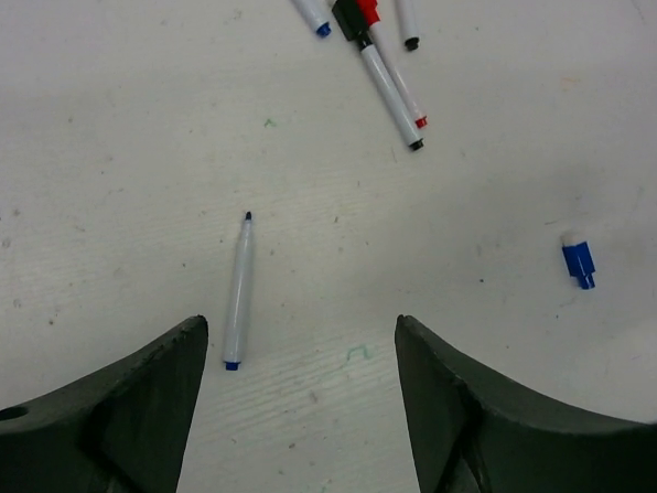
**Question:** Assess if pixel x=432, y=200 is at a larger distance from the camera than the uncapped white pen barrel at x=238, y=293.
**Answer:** yes

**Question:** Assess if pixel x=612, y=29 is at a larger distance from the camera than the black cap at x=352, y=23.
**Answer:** yes

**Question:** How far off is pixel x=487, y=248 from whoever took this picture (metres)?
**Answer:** 0.289 m

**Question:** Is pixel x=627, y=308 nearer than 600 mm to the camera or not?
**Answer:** yes

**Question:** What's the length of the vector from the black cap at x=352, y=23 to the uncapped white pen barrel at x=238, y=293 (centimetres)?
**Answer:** 17.7 cm

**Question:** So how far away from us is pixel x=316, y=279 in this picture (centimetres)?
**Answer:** 25.7 cm

